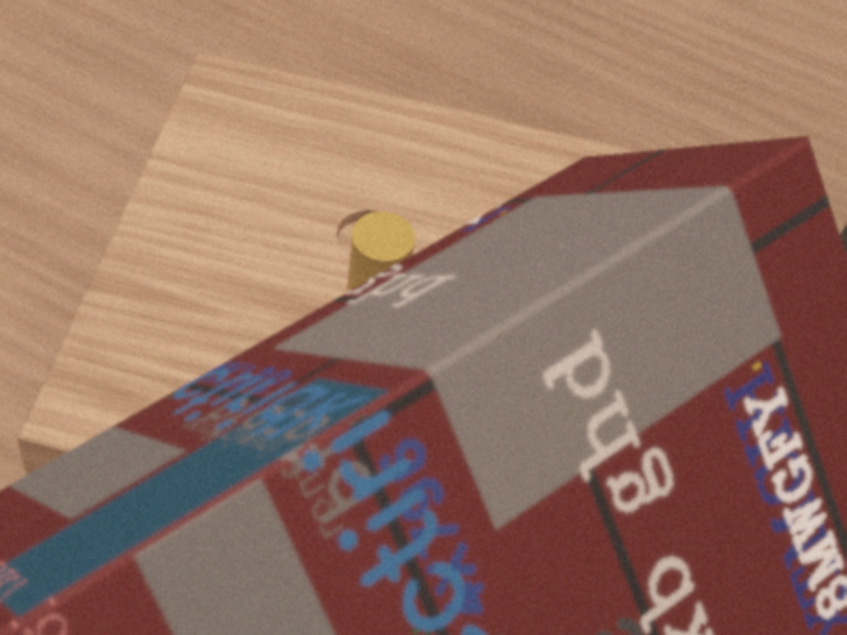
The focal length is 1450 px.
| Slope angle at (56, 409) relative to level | 0 degrees |
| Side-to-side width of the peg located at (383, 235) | 0.012 m |
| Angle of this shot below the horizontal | 53 degrees |
